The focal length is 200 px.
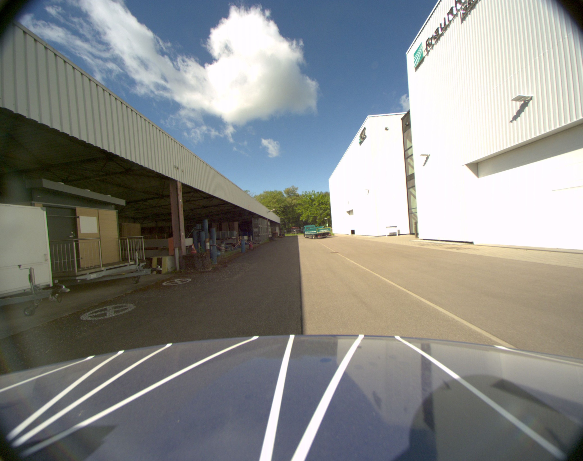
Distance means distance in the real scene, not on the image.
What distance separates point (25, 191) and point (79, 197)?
1.05 metres

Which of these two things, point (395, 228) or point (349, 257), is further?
point (395, 228)

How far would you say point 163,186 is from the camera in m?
13.8

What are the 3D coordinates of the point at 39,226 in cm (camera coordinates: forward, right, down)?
(485, -601, -15)

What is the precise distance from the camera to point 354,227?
120 ft

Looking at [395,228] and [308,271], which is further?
[395,228]

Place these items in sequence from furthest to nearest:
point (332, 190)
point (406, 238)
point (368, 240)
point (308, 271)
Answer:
point (332, 190) > point (368, 240) > point (406, 238) > point (308, 271)

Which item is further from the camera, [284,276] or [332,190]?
[332,190]

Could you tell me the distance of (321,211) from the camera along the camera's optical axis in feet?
229

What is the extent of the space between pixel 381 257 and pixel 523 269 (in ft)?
16.5

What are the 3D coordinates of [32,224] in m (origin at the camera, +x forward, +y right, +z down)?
(4.74, -6.03, -0.19)

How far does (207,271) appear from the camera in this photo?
8539 millimetres

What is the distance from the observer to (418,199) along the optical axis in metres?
15.5

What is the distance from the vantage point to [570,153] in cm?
734

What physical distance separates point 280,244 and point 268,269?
15599mm

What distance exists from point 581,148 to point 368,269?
27.2 ft

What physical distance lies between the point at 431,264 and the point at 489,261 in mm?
1955

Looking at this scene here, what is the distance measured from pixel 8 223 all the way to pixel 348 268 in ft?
31.5

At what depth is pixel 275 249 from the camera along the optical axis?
19242 millimetres

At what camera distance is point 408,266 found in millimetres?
8186

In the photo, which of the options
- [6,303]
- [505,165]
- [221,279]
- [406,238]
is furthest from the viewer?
[406,238]

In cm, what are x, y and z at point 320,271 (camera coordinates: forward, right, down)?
(823, 113, 156)

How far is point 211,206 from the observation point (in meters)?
24.0
